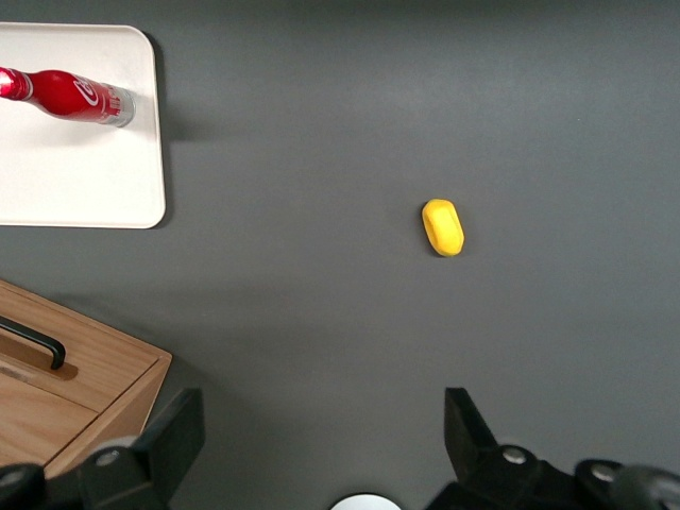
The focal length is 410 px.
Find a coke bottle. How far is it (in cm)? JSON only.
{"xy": [67, 96], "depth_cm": 43.6}
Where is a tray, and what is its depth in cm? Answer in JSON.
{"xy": [69, 174], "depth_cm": 57.7}
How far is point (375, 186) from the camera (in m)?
0.578
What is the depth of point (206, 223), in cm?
59.3
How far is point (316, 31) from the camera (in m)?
0.533
